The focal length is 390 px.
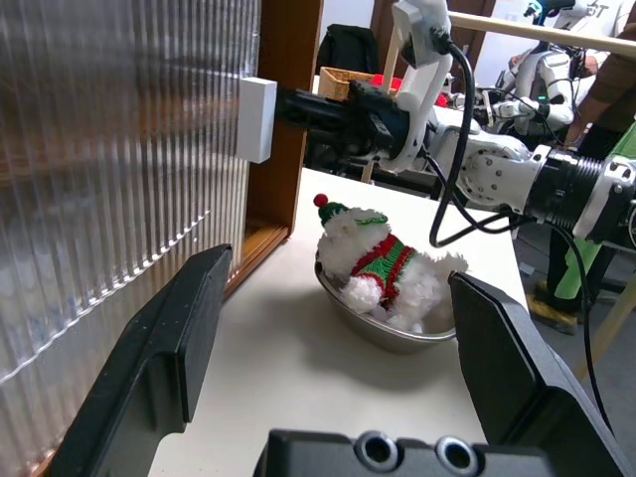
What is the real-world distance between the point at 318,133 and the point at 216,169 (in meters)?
0.09

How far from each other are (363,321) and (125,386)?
283mm

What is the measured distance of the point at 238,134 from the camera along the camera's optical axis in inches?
11.32

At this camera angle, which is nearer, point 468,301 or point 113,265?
point 468,301

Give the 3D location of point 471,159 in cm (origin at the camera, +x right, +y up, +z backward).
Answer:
(12.8, 6.7, -32.5)

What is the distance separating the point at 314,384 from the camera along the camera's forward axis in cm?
31.1

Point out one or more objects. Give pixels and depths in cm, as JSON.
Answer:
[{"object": "toy", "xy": [373, 265], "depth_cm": 35.4}]

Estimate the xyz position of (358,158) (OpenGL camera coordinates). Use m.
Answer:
(0.032, 0.065, -0.310)

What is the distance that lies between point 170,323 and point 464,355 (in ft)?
0.23

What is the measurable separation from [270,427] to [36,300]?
17.3 cm

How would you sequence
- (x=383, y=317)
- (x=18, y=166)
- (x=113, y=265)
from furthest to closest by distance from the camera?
(x=383, y=317)
(x=113, y=265)
(x=18, y=166)

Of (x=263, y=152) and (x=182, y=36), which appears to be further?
(x=263, y=152)

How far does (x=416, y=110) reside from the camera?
11.75 inches

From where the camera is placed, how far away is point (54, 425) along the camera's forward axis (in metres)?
0.20

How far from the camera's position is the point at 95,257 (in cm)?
19.0

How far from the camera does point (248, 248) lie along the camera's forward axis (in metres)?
0.43

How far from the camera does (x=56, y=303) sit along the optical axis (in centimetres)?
17.6

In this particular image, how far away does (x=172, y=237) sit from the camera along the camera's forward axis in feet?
0.80
